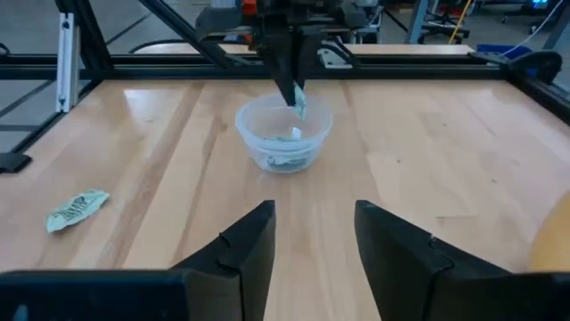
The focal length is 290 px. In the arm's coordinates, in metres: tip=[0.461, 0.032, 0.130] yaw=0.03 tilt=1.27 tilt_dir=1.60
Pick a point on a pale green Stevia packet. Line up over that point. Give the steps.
Pale green Stevia packet: at (77, 209)
Where the gripper would land: below the image
Offset right in the image ≈ -0.212 m
Offset up in the image ≈ 0.113 m
Image right, in the arm's axes = (cos(yaw), sin(yaw)) = (cos(0.03), sin(0.03)) = (1.000, 0.030)
Image up, in the arm's axes = (-sin(yaw), cos(yaw)) = (-0.030, 1.000)
Move = offset right * image right + offset up * image up = -0.212 * (1.000, 0.030) + 0.113 * (-0.030, 1.000) = (-0.215, 0.107) m
Target = tip + move = (0.461, 0.032) + (-0.215, 0.107) = (0.246, 0.139) m
Length of the move = sqrt((-0.215)^2 + 0.107^2) = 0.240 m
Lined up to begin with (within 0.02 m)? 0.240 >= 0.02, so no
